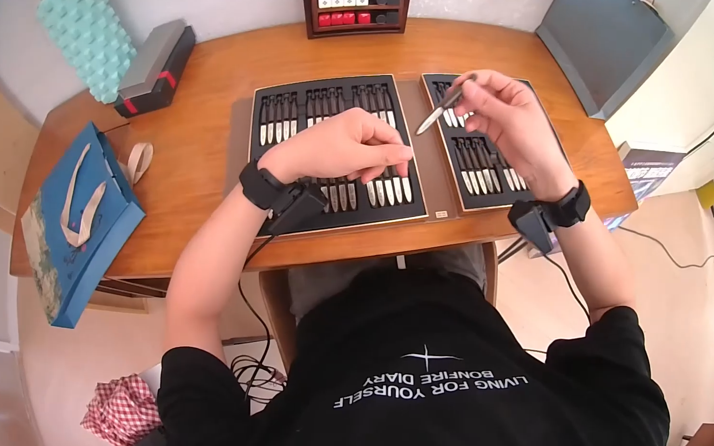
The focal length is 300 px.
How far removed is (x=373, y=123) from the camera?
0.280 m

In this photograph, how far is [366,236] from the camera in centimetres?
37.0

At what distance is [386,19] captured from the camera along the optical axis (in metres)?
0.434

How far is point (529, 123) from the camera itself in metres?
0.237

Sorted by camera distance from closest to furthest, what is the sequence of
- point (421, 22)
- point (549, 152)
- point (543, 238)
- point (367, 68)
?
1. point (549, 152)
2. point (543, 238)
3. point (367, 68)
4. point (421, 22)

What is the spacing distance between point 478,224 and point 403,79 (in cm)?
26.9

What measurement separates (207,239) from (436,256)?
39.0cm

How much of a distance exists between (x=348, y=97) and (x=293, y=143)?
0.190 m

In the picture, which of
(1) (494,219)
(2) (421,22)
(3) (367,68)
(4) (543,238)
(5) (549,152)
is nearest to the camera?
(5) (549,152)

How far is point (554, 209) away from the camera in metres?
0.262

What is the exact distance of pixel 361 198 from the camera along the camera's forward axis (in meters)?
0.369

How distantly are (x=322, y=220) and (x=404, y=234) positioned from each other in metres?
0.104

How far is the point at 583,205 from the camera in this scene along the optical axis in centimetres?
23.7

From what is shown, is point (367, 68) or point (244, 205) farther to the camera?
point (367, 68)

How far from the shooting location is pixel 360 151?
0.278 m

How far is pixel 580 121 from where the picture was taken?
44.8 centimetres

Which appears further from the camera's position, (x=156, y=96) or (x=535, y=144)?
(x=156, y=96)

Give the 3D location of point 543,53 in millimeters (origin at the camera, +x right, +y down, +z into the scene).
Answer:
(434, -398, 507)

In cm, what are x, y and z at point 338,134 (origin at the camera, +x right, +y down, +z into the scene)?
(-1.8, -8.3, 27.0)

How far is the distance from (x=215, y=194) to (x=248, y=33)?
1.220ft

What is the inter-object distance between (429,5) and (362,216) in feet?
1.648

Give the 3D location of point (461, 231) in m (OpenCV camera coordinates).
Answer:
(0.136, 0.011, 0.370)

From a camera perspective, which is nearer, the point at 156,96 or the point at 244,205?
the point at 244,205
